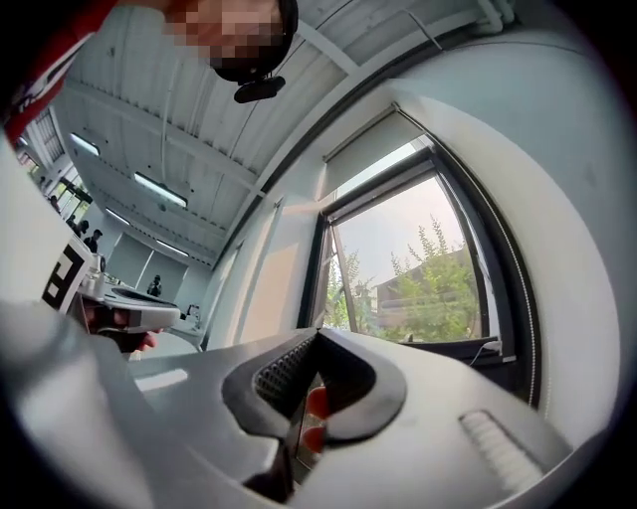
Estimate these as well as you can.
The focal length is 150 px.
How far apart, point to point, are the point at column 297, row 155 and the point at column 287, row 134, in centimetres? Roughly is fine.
about 26 cm
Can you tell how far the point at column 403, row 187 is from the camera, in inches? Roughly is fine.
about 25 in
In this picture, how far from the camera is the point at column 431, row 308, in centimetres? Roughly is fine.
about 56 cm
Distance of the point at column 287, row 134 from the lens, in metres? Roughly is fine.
about 1.32 m
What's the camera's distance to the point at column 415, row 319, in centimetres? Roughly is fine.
about 60 cm
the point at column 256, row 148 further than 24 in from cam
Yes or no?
yes
